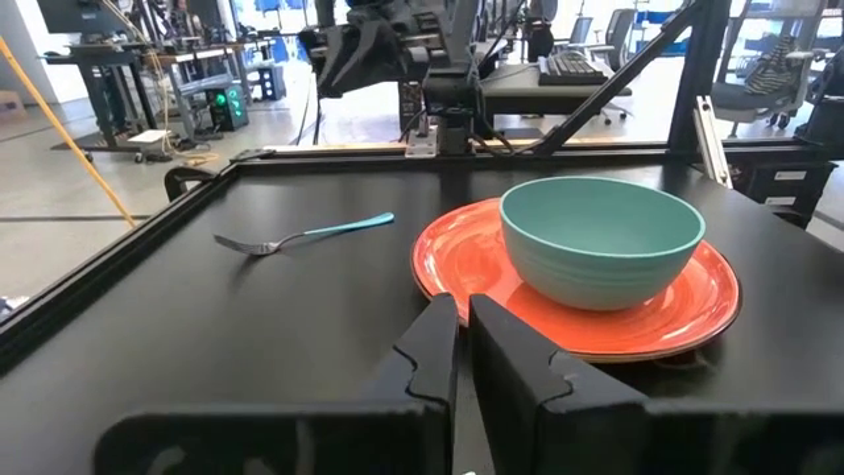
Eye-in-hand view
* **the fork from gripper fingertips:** 40 centimeters
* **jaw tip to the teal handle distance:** 42 centimeters
